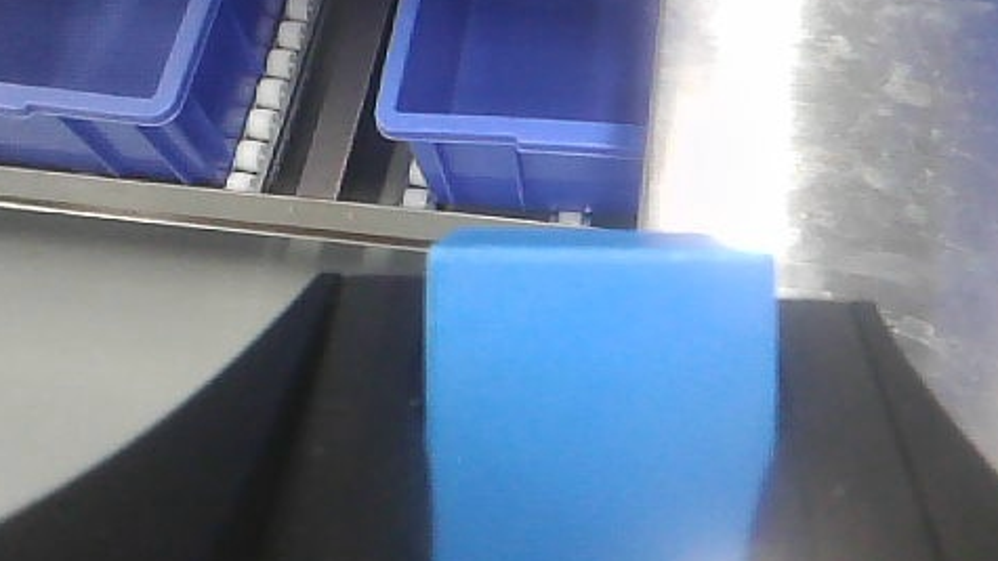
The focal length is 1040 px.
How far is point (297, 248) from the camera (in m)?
1.068
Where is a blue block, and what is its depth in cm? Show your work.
Location: (606, 419)
Edge pixels: (425, 419), (776, 419)
Size in pixels = 776 - 425 = 351 px
Actual size ≈ 3.2 cm
Depth = focal length × actual size / size in pixels = 1040 × 3.2 / 351 = 9.5 cm
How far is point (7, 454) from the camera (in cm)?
95.0
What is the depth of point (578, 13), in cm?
96.4
